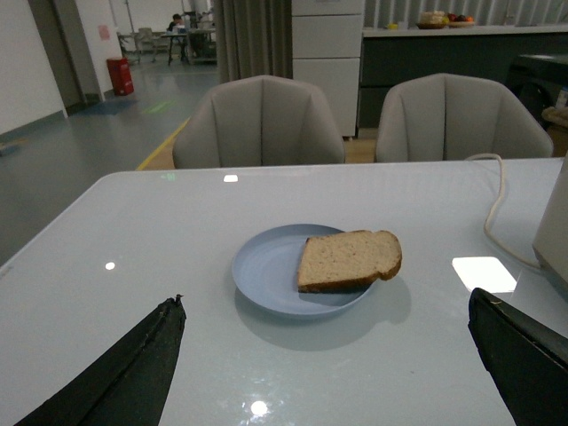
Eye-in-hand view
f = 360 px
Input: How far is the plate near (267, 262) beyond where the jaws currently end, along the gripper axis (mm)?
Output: Around 344 millimetres
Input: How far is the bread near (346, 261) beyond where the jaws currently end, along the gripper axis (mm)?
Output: Around 301 millimetres
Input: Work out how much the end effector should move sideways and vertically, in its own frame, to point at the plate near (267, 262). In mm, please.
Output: Left 33 millimetres, down 250 millimetres
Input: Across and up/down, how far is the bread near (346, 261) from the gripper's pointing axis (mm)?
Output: Right 74 millimetres, down 216 millimetres
